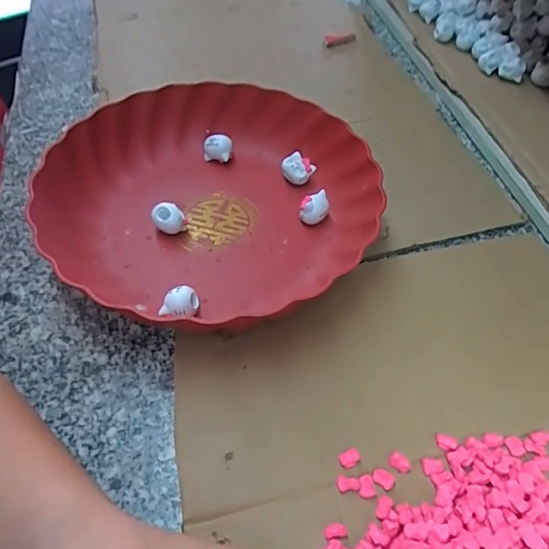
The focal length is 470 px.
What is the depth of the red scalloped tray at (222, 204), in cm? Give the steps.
Opposite edges: (29, 204), (387, 204)
Physical size ≈ 28.1 cm
Size in pixels = 387 - 29 = 358 px
Depth = focal length × physical size / size in pixels = 470 × 28.1 / 358 = 36.9 cm
